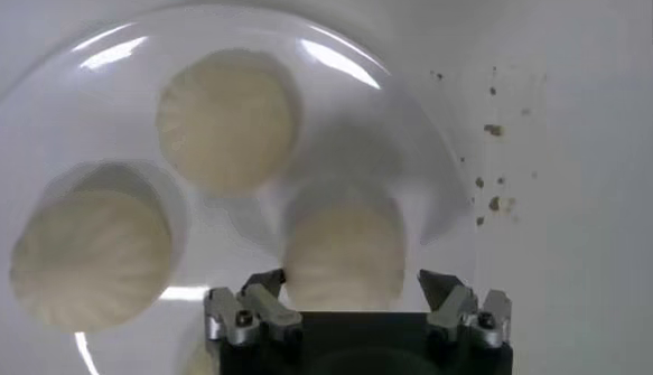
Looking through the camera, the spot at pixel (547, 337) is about 27.3 cm away.
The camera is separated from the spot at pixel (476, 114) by 27.1 cm.
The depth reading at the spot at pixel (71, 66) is 21.4 cm.
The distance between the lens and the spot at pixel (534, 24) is 27.8 cm.
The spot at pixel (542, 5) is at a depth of 27.9 cm.
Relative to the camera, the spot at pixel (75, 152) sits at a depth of 22.3 cm.
